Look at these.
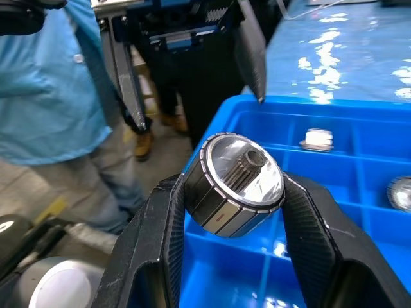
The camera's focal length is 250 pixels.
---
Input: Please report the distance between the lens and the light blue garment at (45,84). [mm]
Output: 526 mm
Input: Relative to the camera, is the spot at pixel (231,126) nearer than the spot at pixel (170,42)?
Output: No
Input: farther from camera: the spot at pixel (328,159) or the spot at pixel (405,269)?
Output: The spot at pixel (328,159)
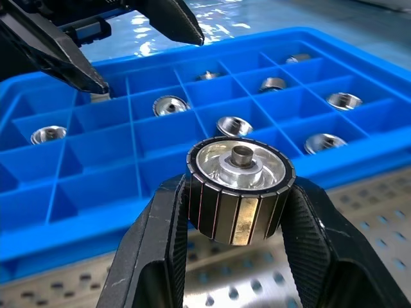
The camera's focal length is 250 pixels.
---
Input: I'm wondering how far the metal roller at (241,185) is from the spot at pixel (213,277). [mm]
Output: 100 mm
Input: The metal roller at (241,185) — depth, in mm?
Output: 80 mm
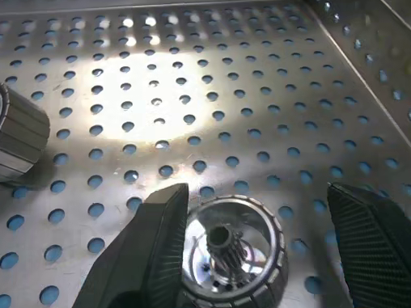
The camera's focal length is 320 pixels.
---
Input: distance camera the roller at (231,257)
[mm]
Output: 90 mm
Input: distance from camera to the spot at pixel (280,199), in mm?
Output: 132 mm
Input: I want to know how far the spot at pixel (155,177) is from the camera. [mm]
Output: 140 mm
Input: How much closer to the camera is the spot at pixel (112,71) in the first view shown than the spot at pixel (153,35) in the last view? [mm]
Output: 64 mm
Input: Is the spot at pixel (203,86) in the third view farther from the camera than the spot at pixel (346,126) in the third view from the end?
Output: No
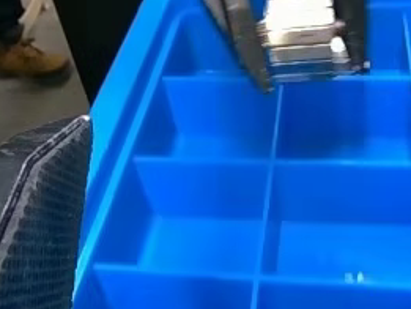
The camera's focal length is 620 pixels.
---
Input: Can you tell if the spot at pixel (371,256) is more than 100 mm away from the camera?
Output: Yes
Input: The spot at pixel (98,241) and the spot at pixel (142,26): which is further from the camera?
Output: The spot at pixel (142,26)
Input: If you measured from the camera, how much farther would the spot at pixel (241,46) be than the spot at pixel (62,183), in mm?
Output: 112 mm
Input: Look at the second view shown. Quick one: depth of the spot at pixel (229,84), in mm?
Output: 257 mm
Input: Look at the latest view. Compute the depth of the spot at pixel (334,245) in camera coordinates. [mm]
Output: 237 mm
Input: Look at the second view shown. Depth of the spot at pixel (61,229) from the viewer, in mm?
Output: 118 mm
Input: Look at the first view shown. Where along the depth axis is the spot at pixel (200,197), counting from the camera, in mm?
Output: 87 mm
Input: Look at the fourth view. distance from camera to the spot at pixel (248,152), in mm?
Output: 279 mm
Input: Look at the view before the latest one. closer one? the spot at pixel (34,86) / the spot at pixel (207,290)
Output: The spot at pixel (207,290)
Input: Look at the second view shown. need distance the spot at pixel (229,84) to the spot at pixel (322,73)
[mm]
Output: 105 mm
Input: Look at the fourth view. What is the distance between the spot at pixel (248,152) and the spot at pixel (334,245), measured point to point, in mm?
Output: 61 mm
